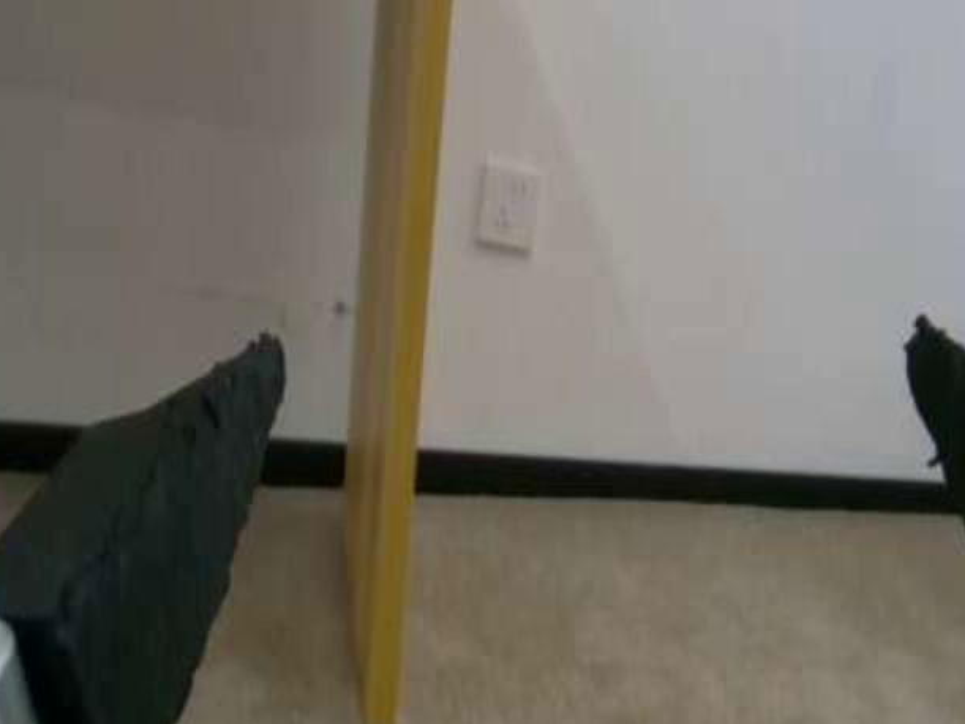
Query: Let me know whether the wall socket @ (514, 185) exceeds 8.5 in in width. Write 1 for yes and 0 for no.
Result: 0
